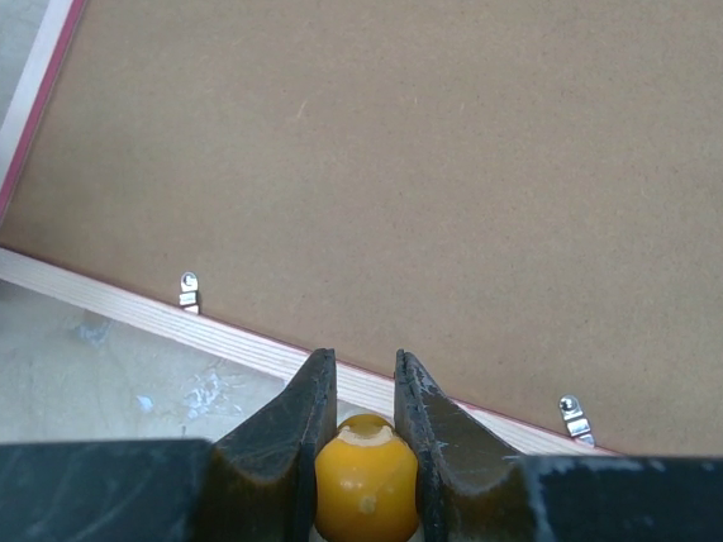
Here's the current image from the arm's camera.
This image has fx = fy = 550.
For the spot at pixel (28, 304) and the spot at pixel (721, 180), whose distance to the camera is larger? spot at pixel (28, 304)
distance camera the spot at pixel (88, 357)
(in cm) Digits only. 28.0
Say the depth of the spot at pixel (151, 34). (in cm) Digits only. 28.6
